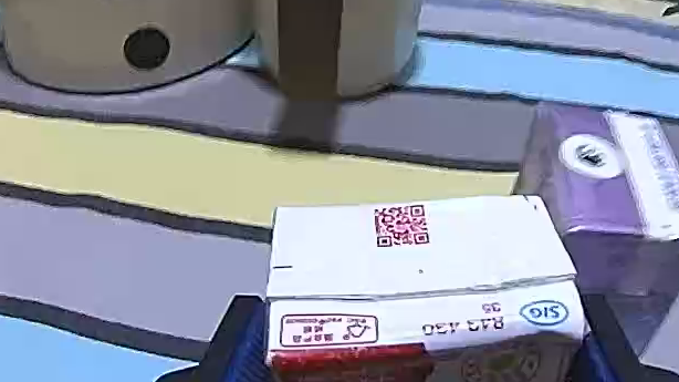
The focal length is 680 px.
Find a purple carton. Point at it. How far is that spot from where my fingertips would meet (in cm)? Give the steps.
Where the fingertips would meet: pixel (421, 311), depth ≈ 13.1 cm
Purple carton: pixel (605, 174), depth ≈ 15.9 cm
Forward = object depth − fingertip depth = 15.9 − 13.1 = 2.8 cm
Right of the fingertips ≈ 4.4 cm
Down from the fingertips ≈ -2.5 cm
Straight-line distance = √(forward² + right² + down²) = √(2.8² + 4.4² + (-2.5)²) = 5.8 cm
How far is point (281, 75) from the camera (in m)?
0.244
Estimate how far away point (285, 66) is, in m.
0.242
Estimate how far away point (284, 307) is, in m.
0.102
